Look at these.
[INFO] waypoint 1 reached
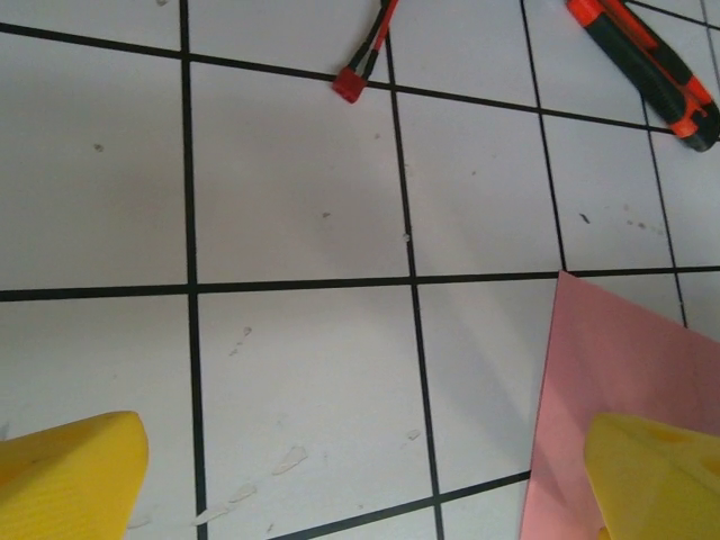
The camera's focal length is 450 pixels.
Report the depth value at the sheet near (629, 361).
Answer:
Around 0.261 m.
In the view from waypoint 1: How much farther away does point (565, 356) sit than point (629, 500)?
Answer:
Around 0.161 m.
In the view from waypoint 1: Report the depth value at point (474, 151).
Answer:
Around 0.242 m.
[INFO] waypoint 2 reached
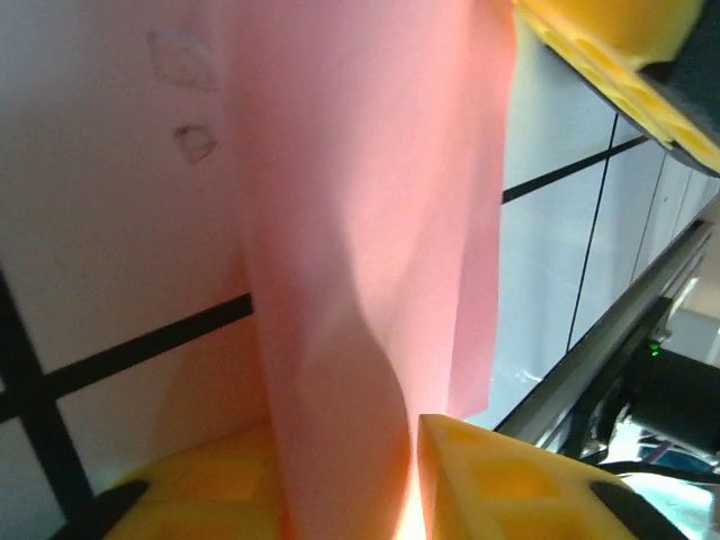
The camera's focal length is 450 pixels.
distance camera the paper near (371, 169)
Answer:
Around 0.080 m.
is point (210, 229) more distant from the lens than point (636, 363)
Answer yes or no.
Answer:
No.
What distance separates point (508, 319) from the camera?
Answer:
Around 0.156 m.
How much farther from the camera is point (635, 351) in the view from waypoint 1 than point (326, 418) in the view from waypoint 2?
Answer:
0.180 m.
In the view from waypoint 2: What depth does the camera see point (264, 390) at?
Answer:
Around 0.083 m.
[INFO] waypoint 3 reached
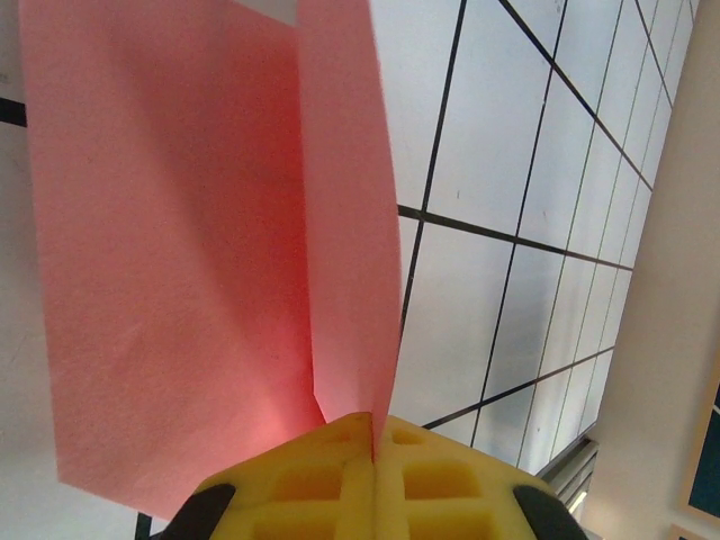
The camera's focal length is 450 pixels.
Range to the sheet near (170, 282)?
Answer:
Around 0.106 m.
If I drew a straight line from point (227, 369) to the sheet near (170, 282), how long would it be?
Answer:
Around 0.032 m.
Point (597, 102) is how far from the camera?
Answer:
Around 0.320 m.
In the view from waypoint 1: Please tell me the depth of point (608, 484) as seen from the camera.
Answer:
Around 0.087 m.
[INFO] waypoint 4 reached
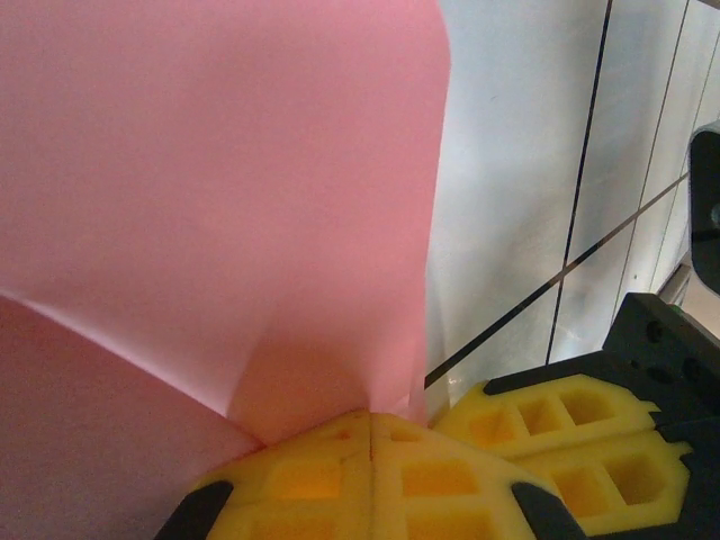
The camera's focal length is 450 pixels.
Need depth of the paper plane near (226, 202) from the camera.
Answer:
Around 0.058 m.
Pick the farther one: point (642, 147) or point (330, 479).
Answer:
Point (642, 147).
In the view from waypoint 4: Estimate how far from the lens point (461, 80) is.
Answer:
Around 0.088 m.
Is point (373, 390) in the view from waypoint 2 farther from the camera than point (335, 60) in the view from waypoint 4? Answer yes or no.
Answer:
Yes.
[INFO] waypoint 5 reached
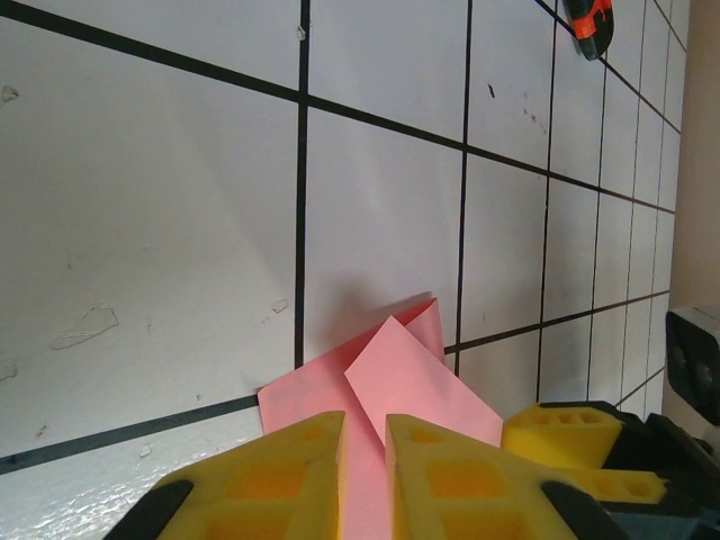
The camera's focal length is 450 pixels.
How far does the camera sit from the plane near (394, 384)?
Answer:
Around 0.173 m.
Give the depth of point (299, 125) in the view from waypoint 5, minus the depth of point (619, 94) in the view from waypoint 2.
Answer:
0.058 m.
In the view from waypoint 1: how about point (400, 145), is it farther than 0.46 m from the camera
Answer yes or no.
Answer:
No.
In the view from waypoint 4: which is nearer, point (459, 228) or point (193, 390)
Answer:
Point (193, 390).
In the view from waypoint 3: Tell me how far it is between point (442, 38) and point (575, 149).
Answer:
Around 0.180 m.
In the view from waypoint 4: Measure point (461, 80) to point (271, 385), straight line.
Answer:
Around 0.068 m.
